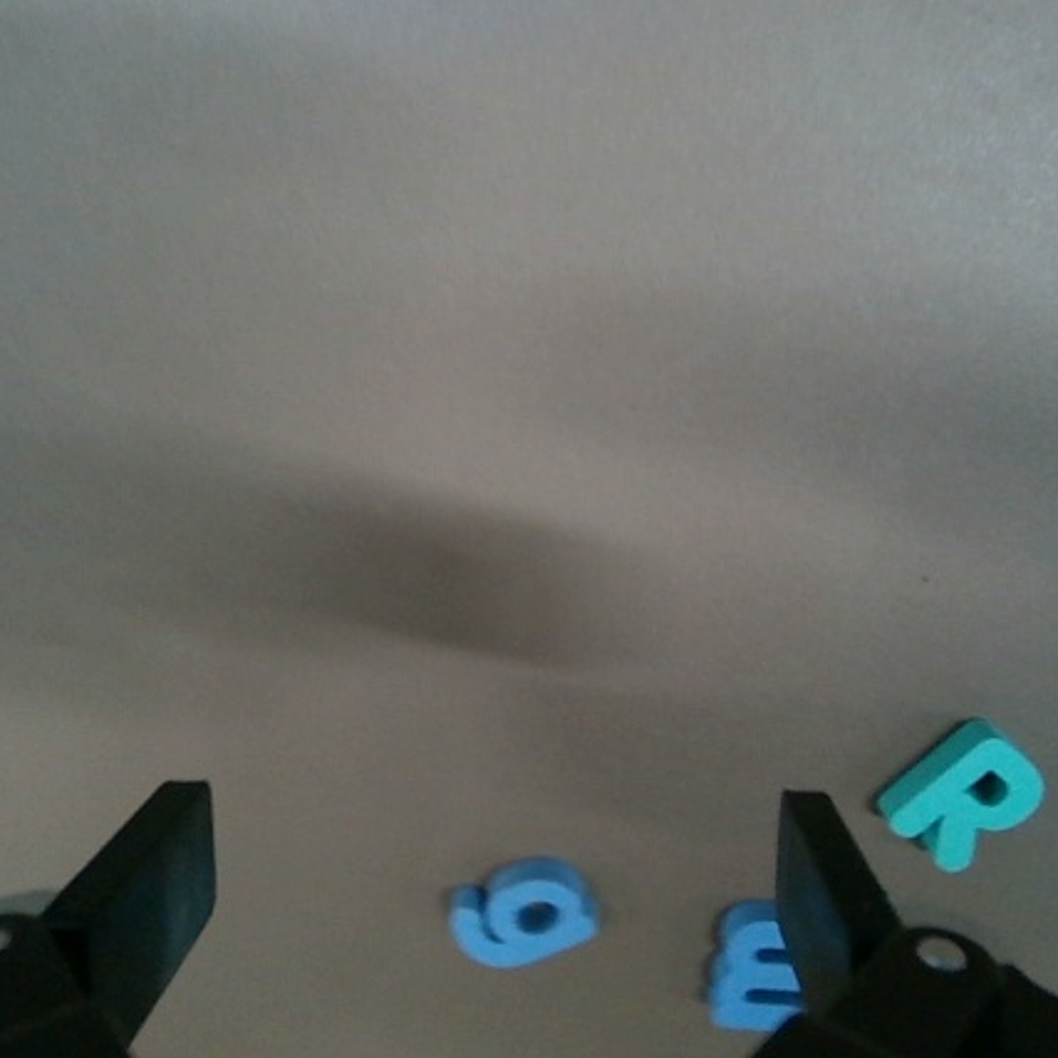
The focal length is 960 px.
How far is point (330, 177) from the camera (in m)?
0.183
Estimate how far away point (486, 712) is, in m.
0.224
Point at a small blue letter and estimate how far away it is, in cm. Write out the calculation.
Location: (536, 910)
Endpoints: (456, 941), (586, 887)
Size in the image = sqrt((586 - 456)**2 + (941 - 887)**2) = 141 px
Real size ~ 3.6 cm
Distance = focal length * real size / size in the image = 960 * 3.6 / 141 = 24.5 cm
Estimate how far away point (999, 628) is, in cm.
22.0
